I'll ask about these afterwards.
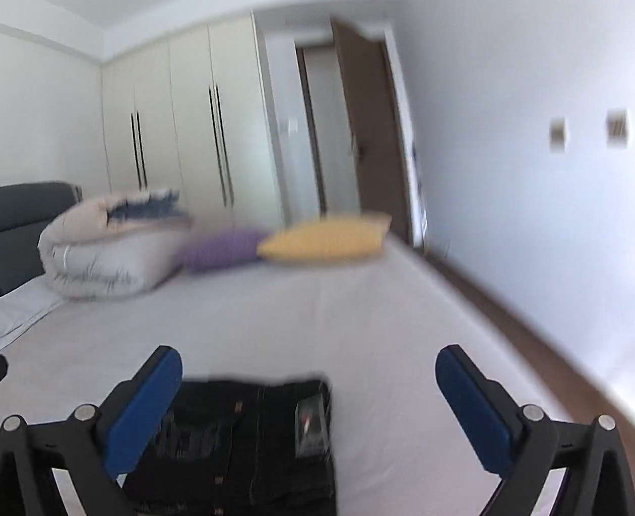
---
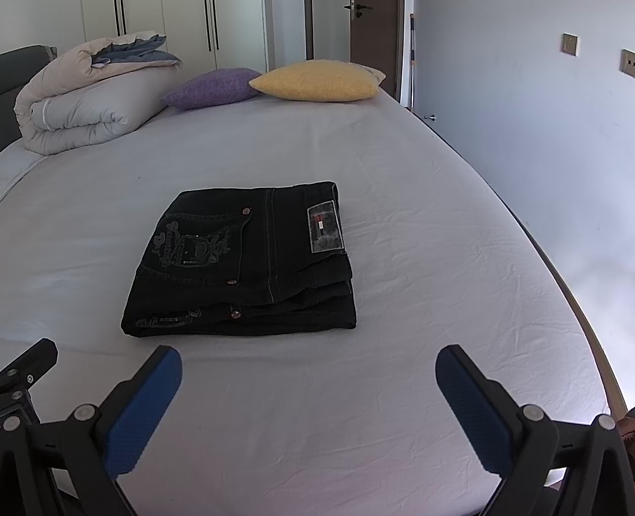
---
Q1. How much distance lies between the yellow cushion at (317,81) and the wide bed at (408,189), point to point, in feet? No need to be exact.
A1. 2ft.

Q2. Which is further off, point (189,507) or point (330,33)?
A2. Point (330,33).

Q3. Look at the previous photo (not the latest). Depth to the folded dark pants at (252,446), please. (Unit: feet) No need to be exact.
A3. 1ft.

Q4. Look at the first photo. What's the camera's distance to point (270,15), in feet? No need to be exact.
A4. 8ft.

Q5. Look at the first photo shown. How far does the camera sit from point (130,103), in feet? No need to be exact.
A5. 8ft.

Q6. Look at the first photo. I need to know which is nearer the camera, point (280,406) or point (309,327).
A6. Point (280,406).

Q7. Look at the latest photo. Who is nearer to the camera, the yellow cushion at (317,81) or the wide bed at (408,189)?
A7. The wide bed.

